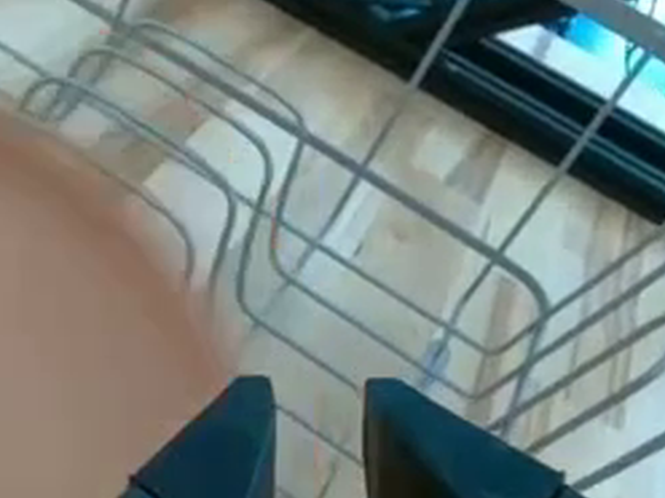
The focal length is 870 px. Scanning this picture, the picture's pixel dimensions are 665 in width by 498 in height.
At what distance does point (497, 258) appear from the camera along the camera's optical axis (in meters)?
0.40

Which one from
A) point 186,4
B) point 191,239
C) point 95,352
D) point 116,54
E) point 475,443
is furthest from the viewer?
point 186,4

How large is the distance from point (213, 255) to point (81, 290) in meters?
0.06

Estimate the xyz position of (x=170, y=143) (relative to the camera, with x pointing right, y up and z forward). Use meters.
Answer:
(-0.072, 0.047, 0.378)

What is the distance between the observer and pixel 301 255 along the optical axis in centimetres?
36.2

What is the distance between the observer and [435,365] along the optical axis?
346 millimetres

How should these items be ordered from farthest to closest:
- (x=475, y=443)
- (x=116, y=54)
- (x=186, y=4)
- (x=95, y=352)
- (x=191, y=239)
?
(x=186, y=4) → (x=116, y=54) → (x=191, y=239) → (x=95, y=352) → (x=475, y=443)

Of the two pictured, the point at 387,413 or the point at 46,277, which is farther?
the point at 46,277

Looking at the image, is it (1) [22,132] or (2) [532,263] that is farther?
(2) [532,263]

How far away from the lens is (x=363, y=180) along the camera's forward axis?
0.42 meters

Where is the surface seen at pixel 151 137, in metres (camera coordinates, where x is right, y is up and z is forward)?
(-0.081, 0.049, 0.380)

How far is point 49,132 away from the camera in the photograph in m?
0.36

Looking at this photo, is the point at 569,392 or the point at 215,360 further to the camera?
the point at 569,392

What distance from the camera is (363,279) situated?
369 millimetres

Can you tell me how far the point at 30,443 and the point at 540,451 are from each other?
192 mm

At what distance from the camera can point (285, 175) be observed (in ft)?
1.31

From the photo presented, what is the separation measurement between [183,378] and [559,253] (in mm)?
228

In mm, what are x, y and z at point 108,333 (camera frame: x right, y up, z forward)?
(-78, -29, 293)

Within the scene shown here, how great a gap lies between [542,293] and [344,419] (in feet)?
0.41

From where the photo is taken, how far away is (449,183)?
453 millimetres

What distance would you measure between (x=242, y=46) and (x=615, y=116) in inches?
9.04

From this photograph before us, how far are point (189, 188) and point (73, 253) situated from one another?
0.228ft

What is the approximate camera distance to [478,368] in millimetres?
360
